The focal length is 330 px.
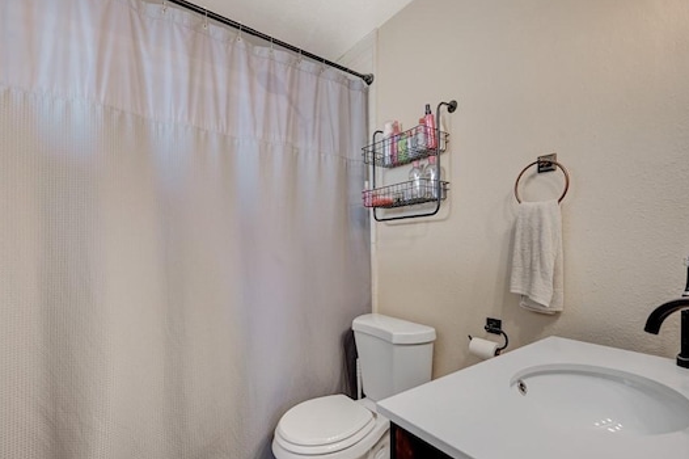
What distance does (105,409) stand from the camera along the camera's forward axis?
1118 millimetres

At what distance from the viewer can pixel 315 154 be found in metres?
1.70

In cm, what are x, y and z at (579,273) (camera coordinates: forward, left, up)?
(104, -77, -15)

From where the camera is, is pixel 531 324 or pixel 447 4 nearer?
pixel 531 324

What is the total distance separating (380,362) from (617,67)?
1.33 m

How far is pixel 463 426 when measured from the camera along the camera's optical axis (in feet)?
1.75

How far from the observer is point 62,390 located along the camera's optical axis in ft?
3.50

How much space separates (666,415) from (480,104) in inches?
45.1

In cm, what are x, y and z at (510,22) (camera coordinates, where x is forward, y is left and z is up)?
(126, -63, 78)

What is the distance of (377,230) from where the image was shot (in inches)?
72.1

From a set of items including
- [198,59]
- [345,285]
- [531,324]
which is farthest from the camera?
[345,285]

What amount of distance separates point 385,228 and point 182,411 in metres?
1.24

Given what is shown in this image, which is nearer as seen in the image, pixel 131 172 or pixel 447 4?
pixel 131 172

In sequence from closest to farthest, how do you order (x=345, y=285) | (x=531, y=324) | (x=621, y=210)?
1. (x=621, y=210)
2. (x=531, y=324)
3. (x=345, y=285)

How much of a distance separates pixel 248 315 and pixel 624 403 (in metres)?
1.29

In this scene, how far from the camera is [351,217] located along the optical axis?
71.2 inches

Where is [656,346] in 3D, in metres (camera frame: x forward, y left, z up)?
(0.86, -0.86, -0.33)

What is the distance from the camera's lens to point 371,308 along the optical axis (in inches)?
72.6

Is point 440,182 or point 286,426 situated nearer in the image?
point 286,426

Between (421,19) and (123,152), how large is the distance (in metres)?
1.42

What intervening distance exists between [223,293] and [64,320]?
509 millimetres

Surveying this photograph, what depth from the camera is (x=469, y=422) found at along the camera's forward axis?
21.5 inches

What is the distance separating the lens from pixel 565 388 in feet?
2.60
